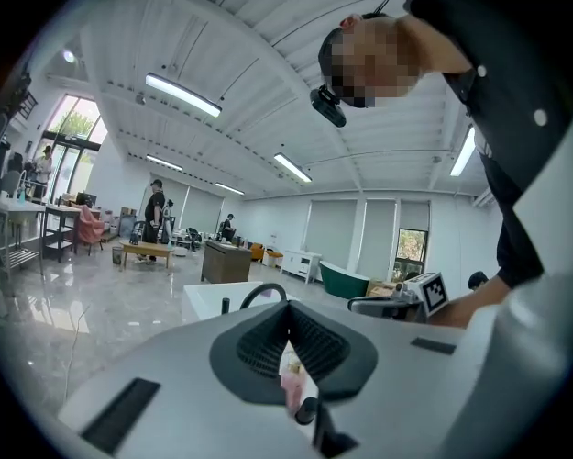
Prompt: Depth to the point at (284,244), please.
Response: Approx. 15.8 ft.

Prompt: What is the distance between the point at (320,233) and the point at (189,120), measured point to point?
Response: Approx. 13.8 ft.

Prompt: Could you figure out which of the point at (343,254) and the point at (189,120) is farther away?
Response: The point at (343,254).

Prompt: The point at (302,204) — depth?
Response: Approx. 15.2 ft.

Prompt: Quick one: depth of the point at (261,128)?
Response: Approx. 7.0 ft.

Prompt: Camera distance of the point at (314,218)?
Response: Approx. 14.2 ft.

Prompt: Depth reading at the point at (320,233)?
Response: Approx. 13.6 ft.

